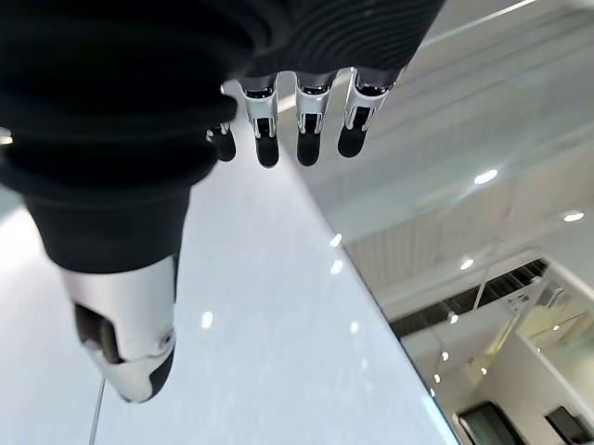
From the lens, pixel (45, 17) is about 0.040 m away.
From the lens, pixel (316, 137) is about 0.172 m away.
From the lens, pixel (77, 241) is about 0.050 m away.
